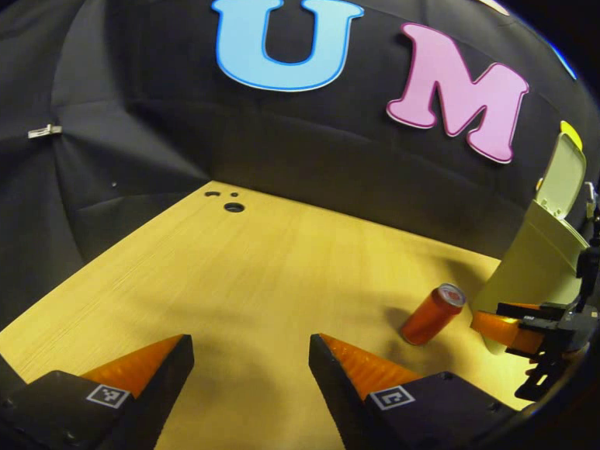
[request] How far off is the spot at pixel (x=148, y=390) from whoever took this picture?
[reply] Around 0.069 m.
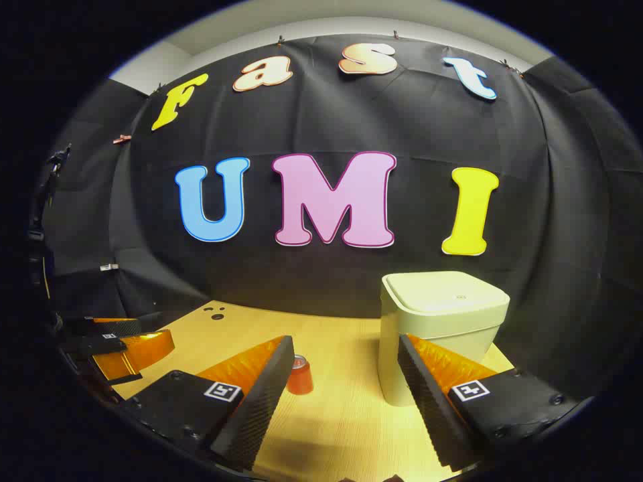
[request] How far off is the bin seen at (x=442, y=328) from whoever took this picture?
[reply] Around 0.236 m.
